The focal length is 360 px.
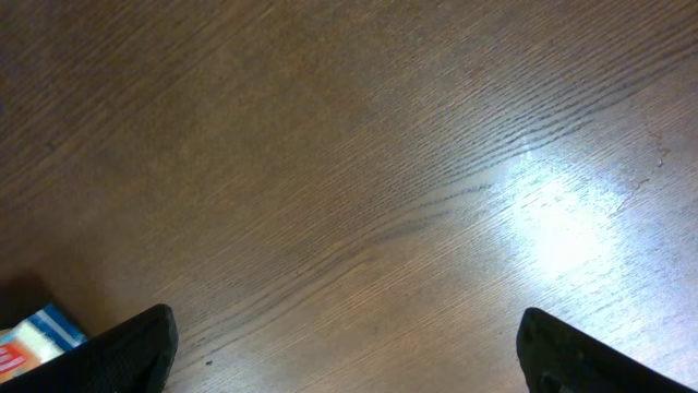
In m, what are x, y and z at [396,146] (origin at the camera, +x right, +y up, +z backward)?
(0.033, 0.031, -0.230)

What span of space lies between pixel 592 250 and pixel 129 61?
34.1 centimetres

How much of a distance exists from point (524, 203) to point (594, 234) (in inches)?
2.55

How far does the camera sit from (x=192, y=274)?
0.827ft

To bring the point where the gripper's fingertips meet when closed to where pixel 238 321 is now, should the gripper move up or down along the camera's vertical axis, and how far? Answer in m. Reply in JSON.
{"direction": "down", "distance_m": 0.061}

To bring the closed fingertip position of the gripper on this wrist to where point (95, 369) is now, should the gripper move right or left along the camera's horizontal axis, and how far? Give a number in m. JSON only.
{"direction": "left", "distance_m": 0.047}

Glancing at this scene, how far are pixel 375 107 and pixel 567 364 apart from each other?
0.175 m

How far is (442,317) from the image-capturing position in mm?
277

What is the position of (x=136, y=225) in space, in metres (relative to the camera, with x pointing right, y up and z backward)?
(-0.141, -0.020, -0.237)

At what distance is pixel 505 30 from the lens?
0.691 feet

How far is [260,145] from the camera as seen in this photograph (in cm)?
22.5

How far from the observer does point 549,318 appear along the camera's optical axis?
84mm

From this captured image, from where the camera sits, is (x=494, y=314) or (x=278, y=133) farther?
(x=494, y=314)

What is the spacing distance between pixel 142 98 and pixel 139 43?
31mm

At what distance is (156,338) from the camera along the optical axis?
8.5 centimetres

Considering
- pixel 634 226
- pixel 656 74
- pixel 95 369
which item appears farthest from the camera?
pixel 634 226

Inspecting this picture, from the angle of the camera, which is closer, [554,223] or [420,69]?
[420,69]

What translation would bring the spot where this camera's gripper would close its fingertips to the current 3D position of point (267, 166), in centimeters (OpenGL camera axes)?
(-5.0, 5.3, -13.5)

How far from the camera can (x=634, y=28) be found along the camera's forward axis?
0.215 meters

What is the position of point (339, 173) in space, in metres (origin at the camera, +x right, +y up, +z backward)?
(-0.004, 0.015, -0.234)

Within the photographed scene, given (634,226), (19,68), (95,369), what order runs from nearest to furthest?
(95,369) → (19,68) → (634,226)

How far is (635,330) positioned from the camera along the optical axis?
0.294 metres

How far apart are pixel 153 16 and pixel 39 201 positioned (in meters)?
0.142

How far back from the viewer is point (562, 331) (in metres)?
0.078

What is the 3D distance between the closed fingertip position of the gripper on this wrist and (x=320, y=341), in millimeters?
201

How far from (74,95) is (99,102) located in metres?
0.014

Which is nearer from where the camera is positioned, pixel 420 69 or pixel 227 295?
pixel 420 69
